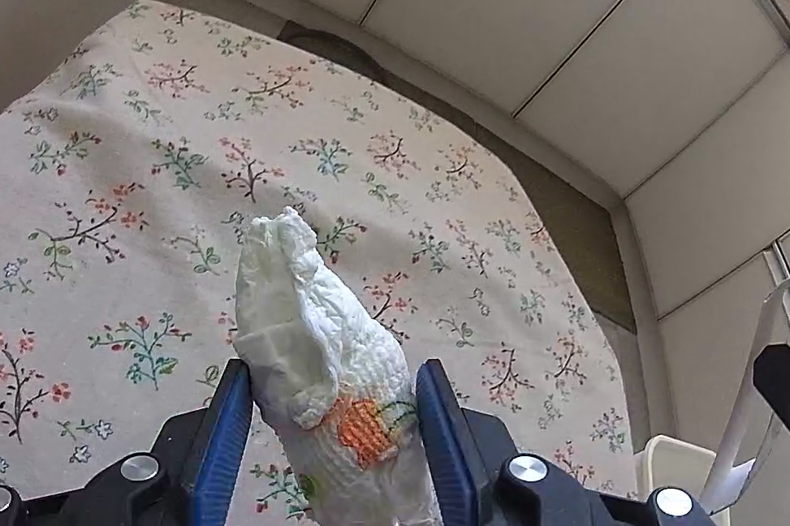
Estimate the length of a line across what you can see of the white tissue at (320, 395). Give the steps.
Actual size ≈ 3.6 cm
Endpoints: (266, 422), (403, 356)
Size in the image = √((403 − 266)² + (422 − 356)²) = 152 px
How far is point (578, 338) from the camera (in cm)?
45.3
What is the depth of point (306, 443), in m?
0.108
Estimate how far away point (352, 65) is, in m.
1.021
